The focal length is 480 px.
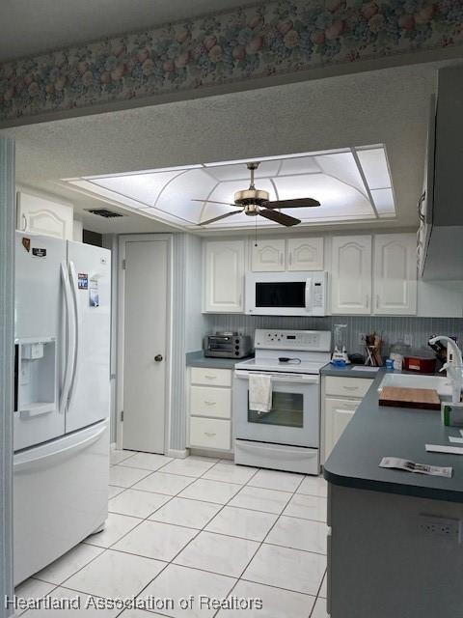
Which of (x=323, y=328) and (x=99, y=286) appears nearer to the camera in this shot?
(x=99, y=286)

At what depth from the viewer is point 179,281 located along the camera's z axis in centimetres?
456

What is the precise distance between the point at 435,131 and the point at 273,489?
3.06 meters

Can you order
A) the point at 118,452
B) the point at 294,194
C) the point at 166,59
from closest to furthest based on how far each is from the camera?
the point at 166,59, the point at 294,194, the point at 118,452

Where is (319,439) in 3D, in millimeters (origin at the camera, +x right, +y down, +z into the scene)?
(752, 1113, 4078)

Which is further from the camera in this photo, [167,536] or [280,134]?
[167,536]

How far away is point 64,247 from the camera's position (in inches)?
105

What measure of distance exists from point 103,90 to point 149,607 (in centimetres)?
229

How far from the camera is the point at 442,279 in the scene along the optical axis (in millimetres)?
3918

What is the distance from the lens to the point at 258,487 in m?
3.82

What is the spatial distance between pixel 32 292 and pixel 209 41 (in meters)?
1.47

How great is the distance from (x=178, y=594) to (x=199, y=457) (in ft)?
7.29

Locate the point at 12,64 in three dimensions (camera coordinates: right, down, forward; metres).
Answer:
(-0.93, -1.03, 2.02)

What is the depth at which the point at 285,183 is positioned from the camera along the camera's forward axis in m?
3.54

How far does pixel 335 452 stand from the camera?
1724mm

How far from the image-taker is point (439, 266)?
2.60m

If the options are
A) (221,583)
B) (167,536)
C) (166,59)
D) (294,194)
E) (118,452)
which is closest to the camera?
(166,59)

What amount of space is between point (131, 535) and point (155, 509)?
408mm

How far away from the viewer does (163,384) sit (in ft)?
15.1

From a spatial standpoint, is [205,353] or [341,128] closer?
[341,128]

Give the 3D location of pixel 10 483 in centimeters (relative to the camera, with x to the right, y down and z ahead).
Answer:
(-101, 79, 217)

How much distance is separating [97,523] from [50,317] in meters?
1.35

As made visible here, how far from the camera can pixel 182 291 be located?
4547mm
